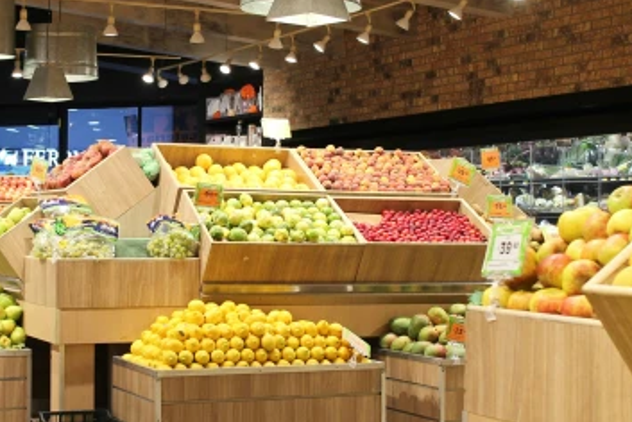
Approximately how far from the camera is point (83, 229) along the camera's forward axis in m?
6.40

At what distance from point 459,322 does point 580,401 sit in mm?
3140

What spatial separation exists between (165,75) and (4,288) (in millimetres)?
12707

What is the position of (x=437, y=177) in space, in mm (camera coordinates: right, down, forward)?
(758, -208, 8189)

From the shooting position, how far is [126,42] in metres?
18.4

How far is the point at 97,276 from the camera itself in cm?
630

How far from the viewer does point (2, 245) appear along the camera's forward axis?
23.4 ft

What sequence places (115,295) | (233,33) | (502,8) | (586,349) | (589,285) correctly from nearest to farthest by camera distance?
(589,285) → (586,349) → (115,295) → (502,8) → (233,33)

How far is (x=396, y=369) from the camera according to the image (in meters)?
6.67

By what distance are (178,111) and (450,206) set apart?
42.6 feet

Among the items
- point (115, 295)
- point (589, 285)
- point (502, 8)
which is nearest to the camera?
point (589, 285)

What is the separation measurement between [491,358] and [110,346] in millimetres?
3510

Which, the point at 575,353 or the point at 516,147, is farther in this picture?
the point at 516,147

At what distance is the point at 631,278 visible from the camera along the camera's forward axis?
8.51 feet

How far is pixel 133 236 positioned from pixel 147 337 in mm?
1296

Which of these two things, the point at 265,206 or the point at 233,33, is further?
the point at 233,33

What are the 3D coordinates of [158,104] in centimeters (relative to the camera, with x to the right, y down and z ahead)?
(-249, -168, 2021)

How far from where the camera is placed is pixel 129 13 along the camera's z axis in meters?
16.5

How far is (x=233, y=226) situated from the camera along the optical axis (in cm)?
667

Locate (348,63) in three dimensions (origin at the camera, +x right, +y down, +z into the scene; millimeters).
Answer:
(401, -1870, 16393)

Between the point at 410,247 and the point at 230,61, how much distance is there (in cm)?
1099

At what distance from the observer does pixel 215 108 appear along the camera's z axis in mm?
19683

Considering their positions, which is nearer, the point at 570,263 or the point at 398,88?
the point at 570,263
